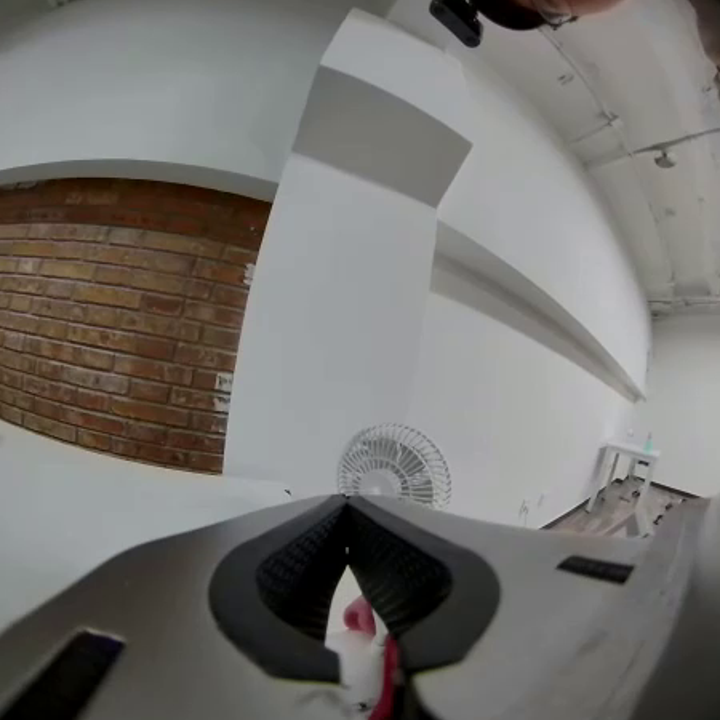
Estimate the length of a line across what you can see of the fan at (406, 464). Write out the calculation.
Actual span ≈ 12.6 cm
Endpoints: (343, 454), (448, 472)
Span in the image = √((448 − 343)² + (472 − 454)²) = 107 px
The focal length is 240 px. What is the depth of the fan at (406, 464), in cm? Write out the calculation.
Distance = focal length × actual span / span in the image = 240 × 12.6 / 107 = 28.3 cm
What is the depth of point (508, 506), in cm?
105.7
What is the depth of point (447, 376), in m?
0.825
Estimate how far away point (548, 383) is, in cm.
106.4
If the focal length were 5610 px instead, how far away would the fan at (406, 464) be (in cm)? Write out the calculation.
Distance = focal length × actual span / span in the image = 5610 × 12.6 / 107 = 660.6 cm
